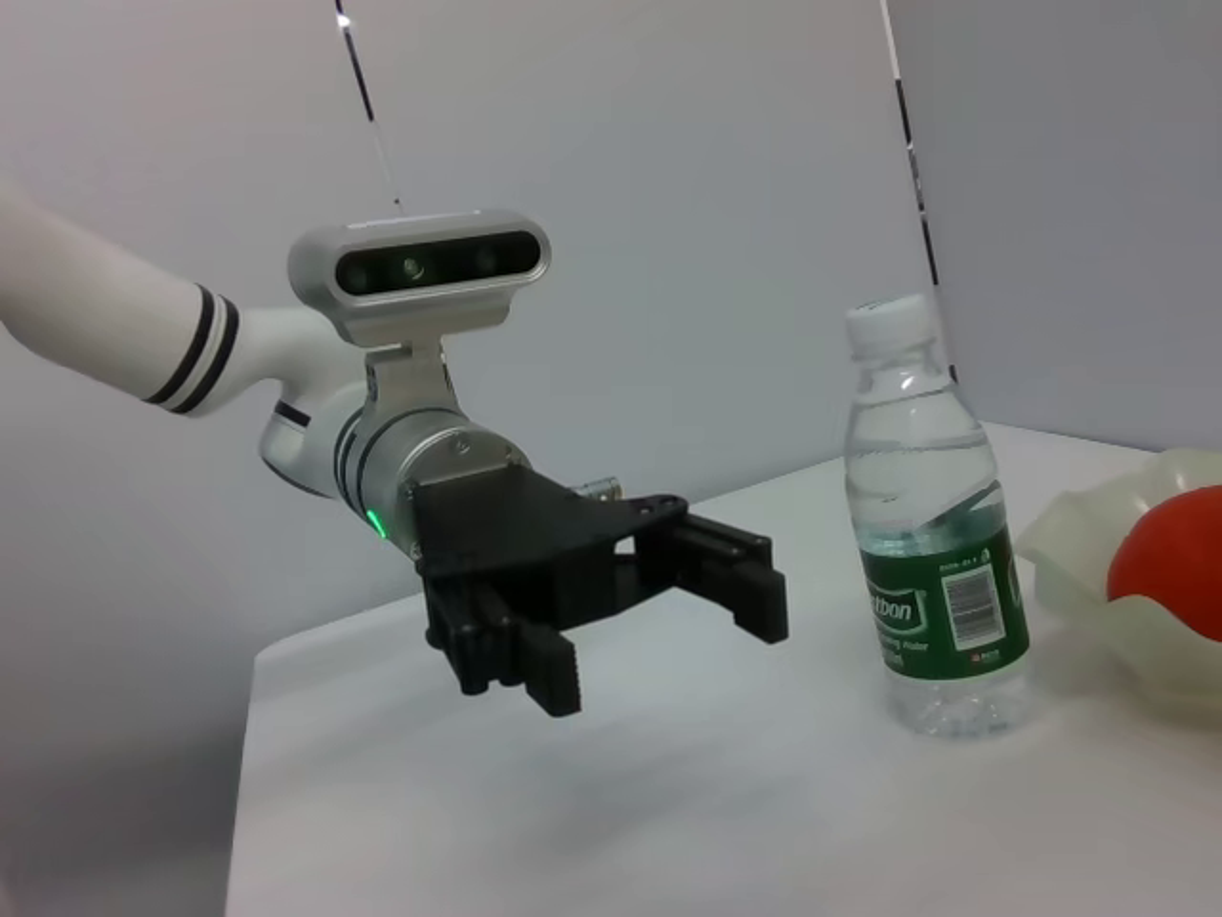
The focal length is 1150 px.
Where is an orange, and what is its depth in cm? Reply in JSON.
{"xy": [1169, 562], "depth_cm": 46.6}
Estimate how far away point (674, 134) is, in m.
0.889
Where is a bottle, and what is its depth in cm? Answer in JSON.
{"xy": [936, 575], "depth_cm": 45.2}
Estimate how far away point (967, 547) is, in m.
0.450
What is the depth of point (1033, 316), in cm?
85.2
